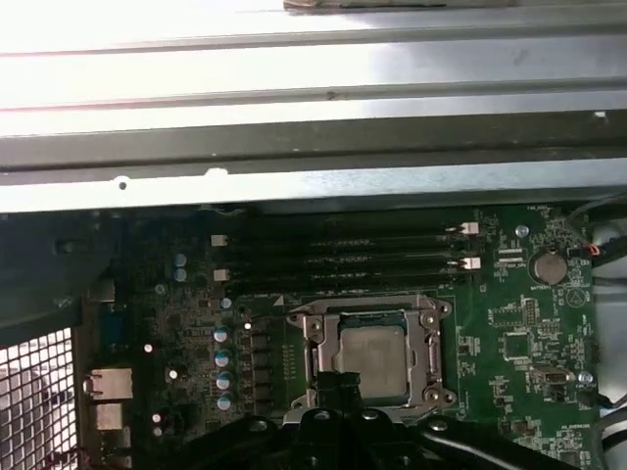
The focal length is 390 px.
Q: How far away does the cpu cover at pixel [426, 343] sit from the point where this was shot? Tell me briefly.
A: 9.3 inches.
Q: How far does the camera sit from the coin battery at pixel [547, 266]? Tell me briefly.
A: Looks like 9.4 inches.
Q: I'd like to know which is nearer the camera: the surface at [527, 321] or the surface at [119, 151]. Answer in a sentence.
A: I'd say the surface at [119, 151].
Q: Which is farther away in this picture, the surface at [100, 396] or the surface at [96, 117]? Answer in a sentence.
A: My answer is the surface at [96, 117].
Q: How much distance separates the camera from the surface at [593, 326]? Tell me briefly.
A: 9.6 inches from the camera.
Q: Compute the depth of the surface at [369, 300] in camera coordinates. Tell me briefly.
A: About 9.5 inches.
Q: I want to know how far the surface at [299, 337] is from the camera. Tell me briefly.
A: Close to 9.5 inches.
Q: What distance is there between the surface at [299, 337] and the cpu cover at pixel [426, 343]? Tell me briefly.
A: About 3.1 inches, straight-line.
